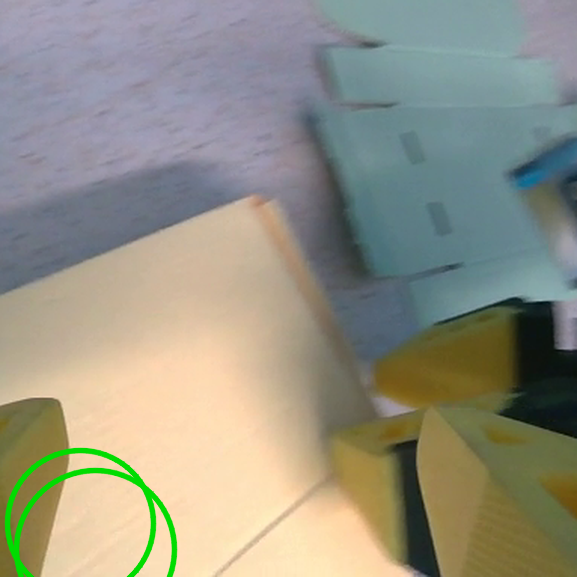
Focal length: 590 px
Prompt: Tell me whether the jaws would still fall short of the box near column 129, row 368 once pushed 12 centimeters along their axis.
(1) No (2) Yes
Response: 1

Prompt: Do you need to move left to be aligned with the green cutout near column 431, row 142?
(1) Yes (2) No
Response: 2

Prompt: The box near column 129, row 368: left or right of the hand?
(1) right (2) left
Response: 2

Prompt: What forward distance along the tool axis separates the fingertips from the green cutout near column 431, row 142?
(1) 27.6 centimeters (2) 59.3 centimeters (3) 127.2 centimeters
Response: 1

